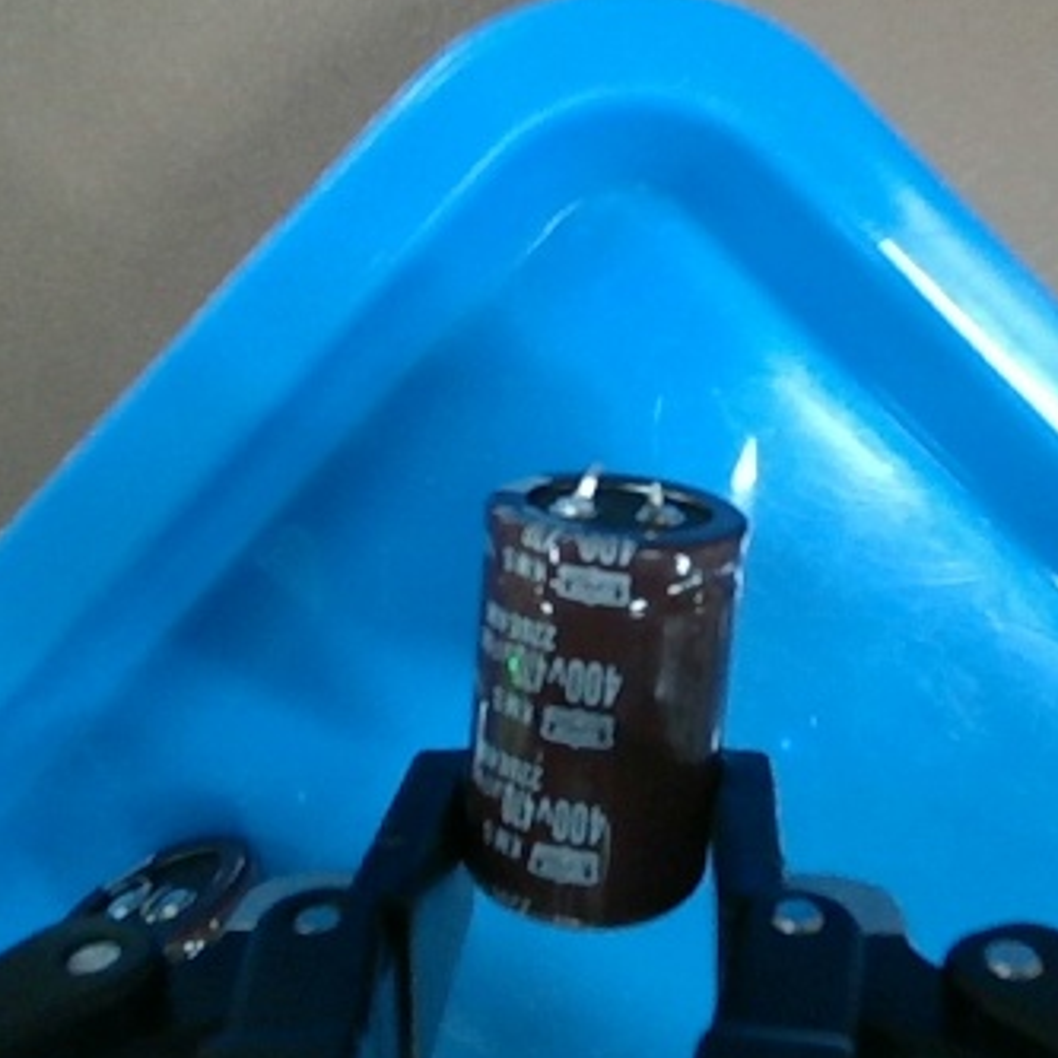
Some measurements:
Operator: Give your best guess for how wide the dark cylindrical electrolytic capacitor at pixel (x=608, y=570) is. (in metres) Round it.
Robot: 0.03 m
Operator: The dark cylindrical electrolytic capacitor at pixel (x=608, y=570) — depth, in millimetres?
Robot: 128 mm
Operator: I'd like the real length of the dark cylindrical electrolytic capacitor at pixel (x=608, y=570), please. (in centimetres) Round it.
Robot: 5 cm
